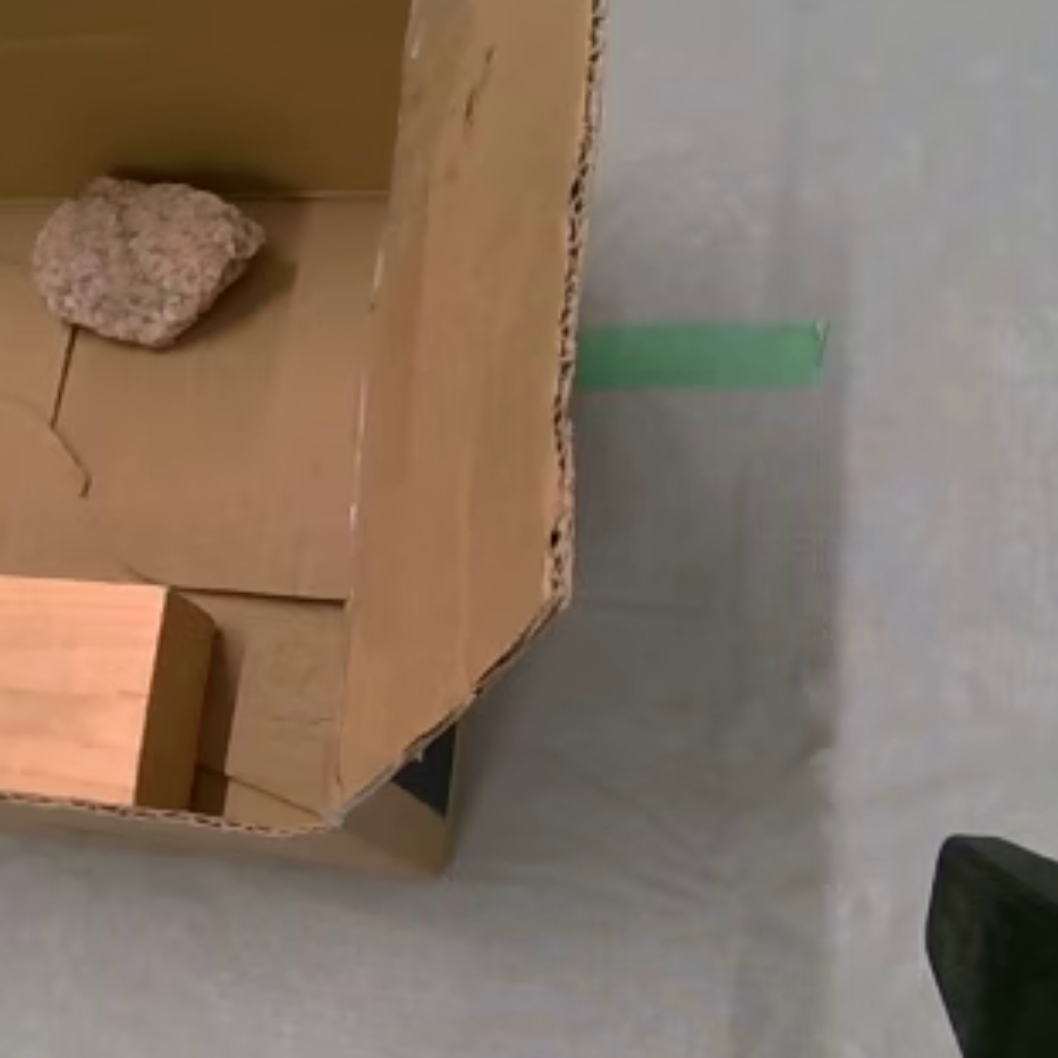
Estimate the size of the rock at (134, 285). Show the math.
Real span ≈ 4.9 cm
Opposite edges: (116, 342), (170, 181)
Span in the image = √((170 − 116)² + (342 − 181)²) = 170 px
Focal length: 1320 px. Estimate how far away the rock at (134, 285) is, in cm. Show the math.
Depth = focal length × real span / span in the image = 1320 × 4.9 / 170 = 38.0 cm
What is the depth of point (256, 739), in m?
0.36
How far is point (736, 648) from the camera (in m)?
0.33
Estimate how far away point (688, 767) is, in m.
0.33
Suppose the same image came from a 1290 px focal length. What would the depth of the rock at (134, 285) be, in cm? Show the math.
Depth = focal length × real span / span in the image = 1290 × 4.9 / 170 = 37.2 cm
